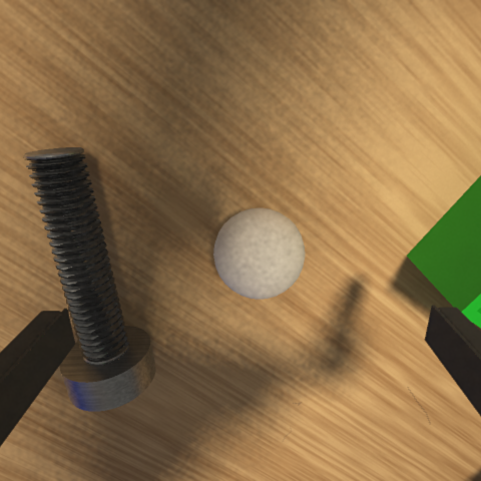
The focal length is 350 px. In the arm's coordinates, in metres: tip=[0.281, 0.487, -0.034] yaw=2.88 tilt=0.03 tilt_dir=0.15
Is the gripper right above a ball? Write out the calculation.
Ball: at (259, 253)
Going straight down, the gripper lands at: (253, 287)
Offset right in the picture ≈ 0.002 m
Offset up in the picture ≈ 0.013 m
Picture right, in the arm's axes = (cos(yaw), sin(yaw)) = (cos(2.88), sin(2.88)) = (-0.966, 0.259)
Picture up, in the arm's axes = (-sin(yaw), cos(yaw)) = (-0.259, -0.966)
Move = offset right × picture right + offset up × picture up = 0.002 × (-0.966, 0.259) + 0.013 × (-0.259, -0.966) = (-0.005, -0.012) m
New position = tip + move = (0.281, 0.487) + (-0.005, -0.012) = (0.276, 0.475) m
Length of the move = √((-0.005)² + (-0.012)²) = 0.013 m
Lined up (within 0.02 m)? 0.013 < 0.02, so yes
